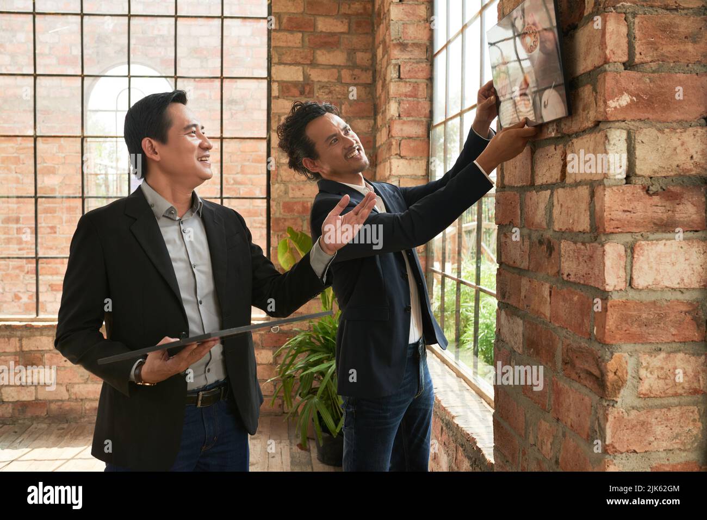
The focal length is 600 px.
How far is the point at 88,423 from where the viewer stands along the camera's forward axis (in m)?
3.92

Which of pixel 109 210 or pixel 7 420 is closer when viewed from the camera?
pixel 109 210

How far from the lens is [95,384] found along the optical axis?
396cm

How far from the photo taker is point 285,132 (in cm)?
188

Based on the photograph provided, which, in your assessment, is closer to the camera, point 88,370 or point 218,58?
point 88,370

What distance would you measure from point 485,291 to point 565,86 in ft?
4.58

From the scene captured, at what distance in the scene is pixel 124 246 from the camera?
1.45m

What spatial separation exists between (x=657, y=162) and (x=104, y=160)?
12.3 feet

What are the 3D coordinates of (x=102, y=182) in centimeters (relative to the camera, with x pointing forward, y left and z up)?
(405, 169, 52)

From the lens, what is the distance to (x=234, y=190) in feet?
13.5

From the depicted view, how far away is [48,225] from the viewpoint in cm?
405

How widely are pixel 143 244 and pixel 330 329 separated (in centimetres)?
190

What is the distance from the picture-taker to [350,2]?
12.9 feet

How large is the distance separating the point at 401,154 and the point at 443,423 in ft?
5.16

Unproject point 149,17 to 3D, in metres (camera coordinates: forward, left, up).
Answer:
(4.02, 1.36, 1.62)

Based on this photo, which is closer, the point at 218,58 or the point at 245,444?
the point at 245,444

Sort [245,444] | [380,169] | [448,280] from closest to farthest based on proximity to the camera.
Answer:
[245,444]
[448,280]
[380,169]

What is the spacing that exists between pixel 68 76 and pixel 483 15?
2.89 metres

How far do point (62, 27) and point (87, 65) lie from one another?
0.95ft

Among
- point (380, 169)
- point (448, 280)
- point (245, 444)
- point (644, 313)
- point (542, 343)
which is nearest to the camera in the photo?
point (644, 313)

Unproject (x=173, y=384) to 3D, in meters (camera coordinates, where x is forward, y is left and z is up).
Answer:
(1.43, 0.43, -0.30)

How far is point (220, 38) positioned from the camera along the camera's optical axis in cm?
408

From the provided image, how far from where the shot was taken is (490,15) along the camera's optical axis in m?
2.37
